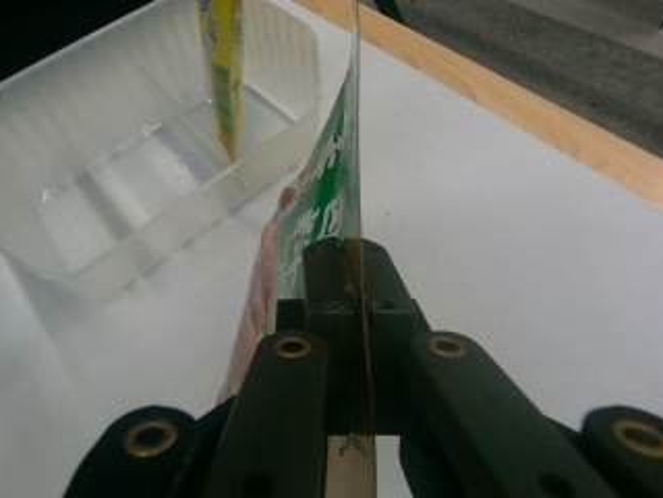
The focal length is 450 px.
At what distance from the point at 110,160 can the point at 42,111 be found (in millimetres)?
65

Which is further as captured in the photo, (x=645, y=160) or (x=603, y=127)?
(x=603, y=127)

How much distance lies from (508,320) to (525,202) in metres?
0.093

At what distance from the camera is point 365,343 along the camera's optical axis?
0.080 metres

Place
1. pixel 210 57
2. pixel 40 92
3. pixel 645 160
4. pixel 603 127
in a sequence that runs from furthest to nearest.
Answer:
1. pixel 603 127
2. pixel 645 160
3. pixel 40 92
4. pixel 210 57

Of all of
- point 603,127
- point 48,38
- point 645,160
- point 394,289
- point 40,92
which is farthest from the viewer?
point 603,127

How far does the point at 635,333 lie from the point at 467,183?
0.140m

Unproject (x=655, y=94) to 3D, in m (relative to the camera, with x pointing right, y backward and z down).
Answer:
(0.864, -1.256, -0.413)

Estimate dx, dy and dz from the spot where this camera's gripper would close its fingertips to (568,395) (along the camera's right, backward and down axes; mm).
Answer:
(130, -145, 75)

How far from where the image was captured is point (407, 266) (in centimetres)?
30.5

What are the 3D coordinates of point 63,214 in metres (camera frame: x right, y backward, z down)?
(-0.215, -0.346, -0.027)

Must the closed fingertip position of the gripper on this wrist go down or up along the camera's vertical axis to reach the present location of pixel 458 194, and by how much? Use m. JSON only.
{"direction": "up", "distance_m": 0.046}

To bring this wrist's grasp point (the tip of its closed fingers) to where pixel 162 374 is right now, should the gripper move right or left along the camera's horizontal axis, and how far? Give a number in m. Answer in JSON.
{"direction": "left", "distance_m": 0.107}

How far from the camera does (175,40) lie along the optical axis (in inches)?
13.98

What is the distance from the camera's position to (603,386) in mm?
258

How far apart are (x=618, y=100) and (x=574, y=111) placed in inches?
4.78

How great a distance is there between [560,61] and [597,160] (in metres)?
1.186

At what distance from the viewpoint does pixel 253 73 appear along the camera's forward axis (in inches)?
15.44

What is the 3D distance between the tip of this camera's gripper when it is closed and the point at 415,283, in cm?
19.4

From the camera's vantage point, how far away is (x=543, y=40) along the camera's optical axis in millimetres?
1401

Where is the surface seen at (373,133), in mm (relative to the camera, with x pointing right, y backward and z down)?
(34, -369, -93)

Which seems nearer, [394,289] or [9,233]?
[394,289]

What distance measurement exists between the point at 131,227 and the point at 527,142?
31.0cm

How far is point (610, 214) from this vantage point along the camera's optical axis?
12.49 inches

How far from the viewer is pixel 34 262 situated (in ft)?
0.952

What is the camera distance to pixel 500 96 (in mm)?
409

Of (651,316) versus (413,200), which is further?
(413,200)
